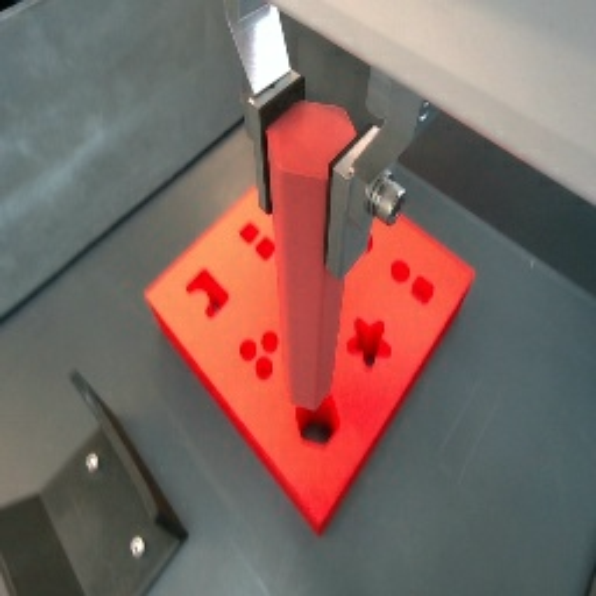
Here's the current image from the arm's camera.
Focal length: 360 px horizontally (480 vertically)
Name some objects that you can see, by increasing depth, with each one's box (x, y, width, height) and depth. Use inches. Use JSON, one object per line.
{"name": "black metal bracket", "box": [0, 372, 186, 224], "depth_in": 11.9}
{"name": "red board with holes", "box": [147, 191, 326, 342], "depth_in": 14.9}

